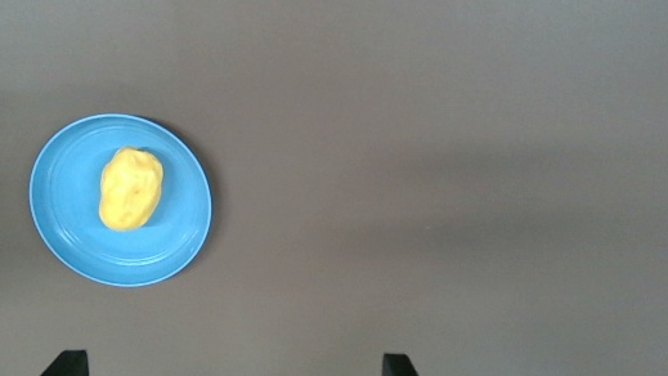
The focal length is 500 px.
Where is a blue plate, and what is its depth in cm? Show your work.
Pixel: (143, 256)
Opposite edges: (30, 200), (210, 200)
Span in pixels = 210 - 30 = 180 px
True span: about 19.8 cm
Depth = focal length * true span / span in pixels = 500 * 19.8 / 180 = 55.0 cm
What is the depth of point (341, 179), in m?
0.556
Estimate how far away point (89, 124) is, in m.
0.529
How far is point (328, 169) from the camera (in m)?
0.552
